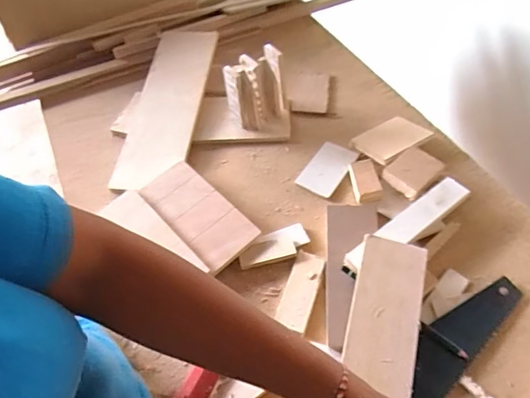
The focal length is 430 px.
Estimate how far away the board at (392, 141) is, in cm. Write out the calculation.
Endpoints: (351, 143), (433, 133)
True size: about 11.6 cm
Size in the image = sqrt((433 - 351)^2 + (143 - 133)^2) = 83 px
Distance from the camera = focal length * true size / size in the image = 430 * 11.6 / 83 = 60.1 cm
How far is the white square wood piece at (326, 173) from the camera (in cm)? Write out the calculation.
Endpoints: (342, 146), (310, 191)
True size: about 7.6 cm
Size in the image = sqrt((342 - 310)^2 + (191 - 146)^2) = 55 px
Distance from the camera = focal length * true size / size in the image = 430 * 7.6 / 55 = 59.4 cm
